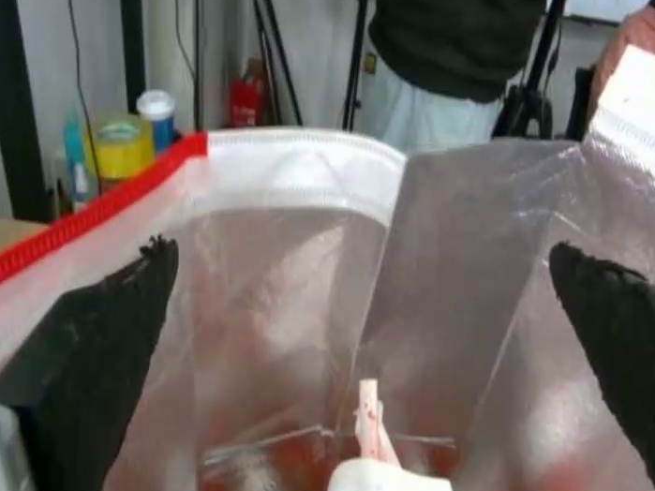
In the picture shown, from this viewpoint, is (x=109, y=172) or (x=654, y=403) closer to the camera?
(x=654, y=403)

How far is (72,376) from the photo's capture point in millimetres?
77

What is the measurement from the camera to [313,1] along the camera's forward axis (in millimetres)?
2638

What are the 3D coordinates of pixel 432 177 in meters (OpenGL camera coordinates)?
(0.054, 0.026, -0.232)

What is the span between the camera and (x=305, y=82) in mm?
2818

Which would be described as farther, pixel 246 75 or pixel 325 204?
pixel 246 75

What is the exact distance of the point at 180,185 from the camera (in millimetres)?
186

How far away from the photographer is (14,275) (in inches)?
5.27

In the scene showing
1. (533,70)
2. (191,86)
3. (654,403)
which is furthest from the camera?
(191,86)

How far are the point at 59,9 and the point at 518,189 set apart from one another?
0.99 meters

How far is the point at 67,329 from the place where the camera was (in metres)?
0.08

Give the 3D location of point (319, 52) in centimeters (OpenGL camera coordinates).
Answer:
(-4.5, 86.9, -274.4)

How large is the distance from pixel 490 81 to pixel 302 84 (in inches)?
81.00

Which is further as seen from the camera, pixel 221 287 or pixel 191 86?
pixel 191 86

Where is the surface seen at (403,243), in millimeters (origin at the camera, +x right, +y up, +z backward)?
(41, 1, -245)

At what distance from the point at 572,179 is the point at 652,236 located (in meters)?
0.04

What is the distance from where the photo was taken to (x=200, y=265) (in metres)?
0.21

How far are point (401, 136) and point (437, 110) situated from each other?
0.08 m

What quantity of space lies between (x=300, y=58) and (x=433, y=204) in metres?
2.66

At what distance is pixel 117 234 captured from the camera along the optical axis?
16.1 cm

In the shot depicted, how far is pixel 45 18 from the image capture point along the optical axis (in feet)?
2.89

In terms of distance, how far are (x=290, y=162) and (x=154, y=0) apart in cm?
151.9

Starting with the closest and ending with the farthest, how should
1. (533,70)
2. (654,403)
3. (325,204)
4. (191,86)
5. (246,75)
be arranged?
(654,403), (325,204), (533,70), (191,86), (246,75)
